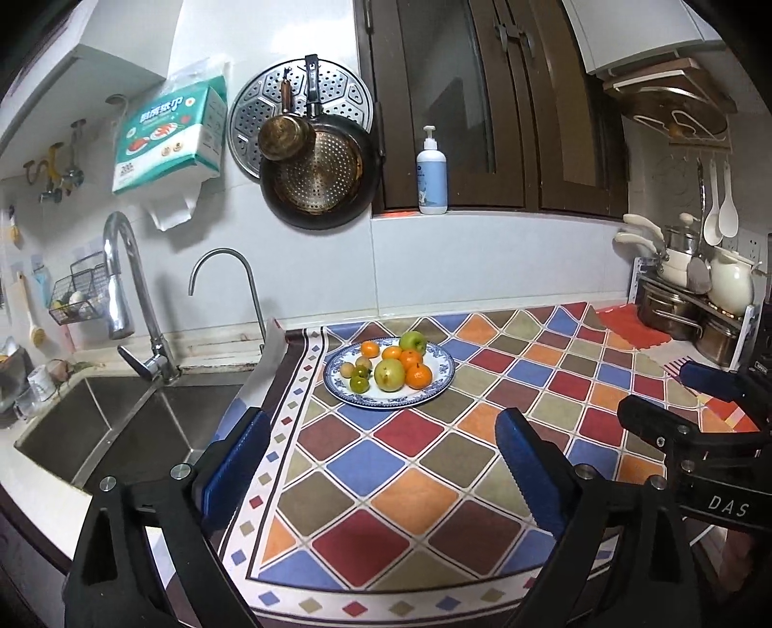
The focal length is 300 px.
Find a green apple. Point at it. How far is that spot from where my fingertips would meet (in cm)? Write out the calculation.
Where the fingertips would meet: at (382, 405), depth ≈ 13.1 cm
Green apple: at (390, 371), depth ≈ 43.5 cm
Ahead = object depth − fingertip depth = 43.5 − 13.1 = 30.4 cm
Right of the fingertips ≈ 1.1 cm
Down from the fingertips ≈ 2.9 cm
Total distance = √(ahead² + right² + down²) = √(30.4² + 1.1² + 2.9²) = 30.6 cm
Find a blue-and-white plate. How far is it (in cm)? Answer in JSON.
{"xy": [438, 358], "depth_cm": 51.4}
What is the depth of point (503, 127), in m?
0.533
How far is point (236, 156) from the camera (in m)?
0.464
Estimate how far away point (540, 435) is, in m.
0.328
